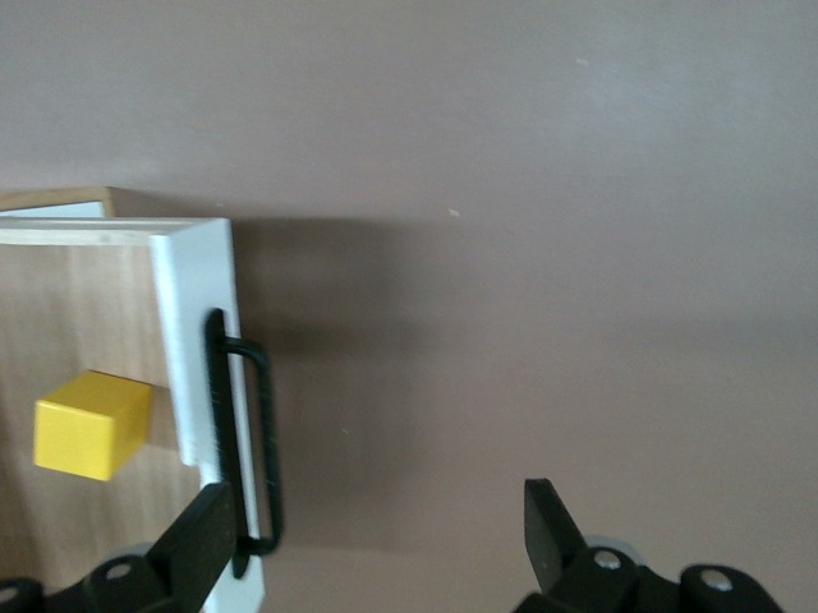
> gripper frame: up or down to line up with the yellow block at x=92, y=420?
To aim directly at the yellow block at x=92, y=420, the end effector must shift, in its own frame, down.
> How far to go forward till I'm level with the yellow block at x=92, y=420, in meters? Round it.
Roughly 0.15 meters ahead of the tips.
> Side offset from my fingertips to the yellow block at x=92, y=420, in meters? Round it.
For the yellow block at x=92, y=420: 0.20 meters to the left.
